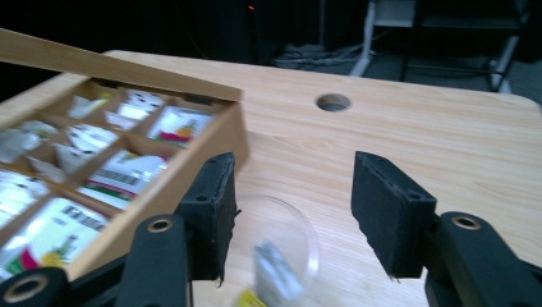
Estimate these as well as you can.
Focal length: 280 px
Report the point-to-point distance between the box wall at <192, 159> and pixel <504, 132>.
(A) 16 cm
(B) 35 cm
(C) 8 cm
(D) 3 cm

(B) 35 cm

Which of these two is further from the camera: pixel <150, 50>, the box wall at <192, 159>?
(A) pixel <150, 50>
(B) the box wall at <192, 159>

(A) pixel <150, 50>

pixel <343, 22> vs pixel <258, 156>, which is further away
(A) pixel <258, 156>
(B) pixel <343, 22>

(B) pixel <343, 22>

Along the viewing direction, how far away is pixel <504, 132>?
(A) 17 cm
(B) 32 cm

(B) 32 cm

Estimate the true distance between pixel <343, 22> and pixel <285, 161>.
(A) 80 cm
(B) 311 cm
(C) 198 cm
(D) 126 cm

(C) 198 cm

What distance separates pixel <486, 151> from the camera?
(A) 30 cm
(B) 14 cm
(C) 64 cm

(A) 30 cm

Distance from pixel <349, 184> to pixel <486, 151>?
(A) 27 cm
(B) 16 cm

(B) 16 cm

